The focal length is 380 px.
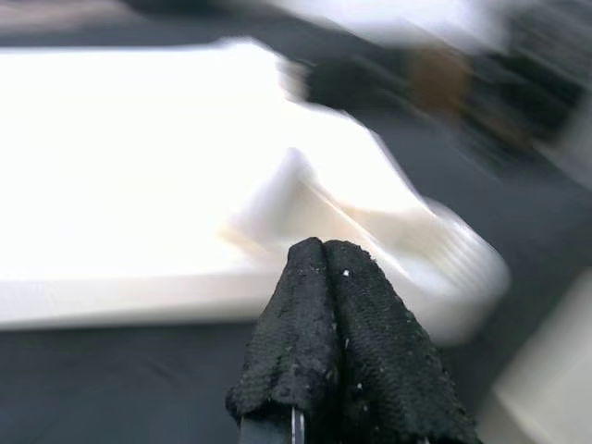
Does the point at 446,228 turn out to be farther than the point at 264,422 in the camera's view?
Yes

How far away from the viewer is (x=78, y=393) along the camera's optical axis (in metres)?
0.183

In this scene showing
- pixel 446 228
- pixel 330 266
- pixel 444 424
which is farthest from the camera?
pixel 446 228

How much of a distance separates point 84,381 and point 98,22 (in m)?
0.945

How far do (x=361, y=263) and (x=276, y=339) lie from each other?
2.7 cm

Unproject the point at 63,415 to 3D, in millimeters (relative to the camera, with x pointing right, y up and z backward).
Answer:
(-111, -92, -174)

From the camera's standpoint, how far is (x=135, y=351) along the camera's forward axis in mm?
200

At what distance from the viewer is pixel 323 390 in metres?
0.056

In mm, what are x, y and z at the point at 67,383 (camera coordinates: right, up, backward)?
(-117, -82, -187)

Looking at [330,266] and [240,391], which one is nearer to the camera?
[240,391]

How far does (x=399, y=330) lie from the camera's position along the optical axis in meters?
0.062

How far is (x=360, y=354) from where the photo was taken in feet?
0.198

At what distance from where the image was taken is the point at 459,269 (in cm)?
19.5

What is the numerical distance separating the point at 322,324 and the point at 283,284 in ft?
0.047

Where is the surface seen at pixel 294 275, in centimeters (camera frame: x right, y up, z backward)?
(-0.1, -1.1, -7.6)

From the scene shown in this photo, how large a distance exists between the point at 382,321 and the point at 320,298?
1.2cm

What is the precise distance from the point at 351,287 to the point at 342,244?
0.060 ft

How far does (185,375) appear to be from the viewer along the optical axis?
18.9 centimetres

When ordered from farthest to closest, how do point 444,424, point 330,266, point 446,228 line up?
point 446,228 → point 330,266 → point 444,424

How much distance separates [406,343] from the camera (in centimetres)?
6.0

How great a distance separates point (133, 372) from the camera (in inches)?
7.54

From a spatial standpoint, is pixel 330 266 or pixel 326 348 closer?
pixel 326 348
